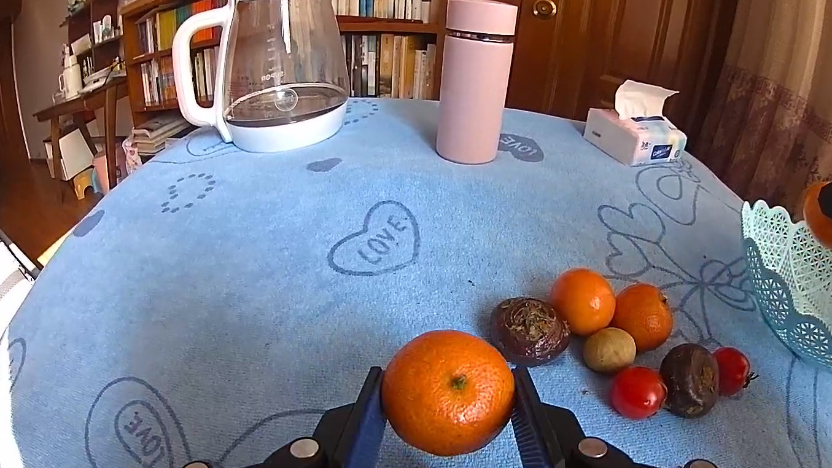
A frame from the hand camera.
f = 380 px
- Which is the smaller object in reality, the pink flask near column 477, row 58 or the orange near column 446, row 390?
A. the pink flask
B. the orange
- B
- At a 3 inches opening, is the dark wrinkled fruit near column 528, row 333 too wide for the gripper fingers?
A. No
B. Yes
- A
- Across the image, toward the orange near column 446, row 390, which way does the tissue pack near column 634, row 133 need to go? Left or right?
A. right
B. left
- B
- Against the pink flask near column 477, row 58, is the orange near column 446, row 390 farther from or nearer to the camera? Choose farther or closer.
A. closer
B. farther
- A
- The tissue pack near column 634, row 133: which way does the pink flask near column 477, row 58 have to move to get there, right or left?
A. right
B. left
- A
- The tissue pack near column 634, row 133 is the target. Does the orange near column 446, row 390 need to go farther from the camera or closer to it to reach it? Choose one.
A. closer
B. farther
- B
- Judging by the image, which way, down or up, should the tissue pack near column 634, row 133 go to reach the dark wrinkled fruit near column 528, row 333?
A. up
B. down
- B
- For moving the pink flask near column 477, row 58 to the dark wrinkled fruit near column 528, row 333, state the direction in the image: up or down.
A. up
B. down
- B
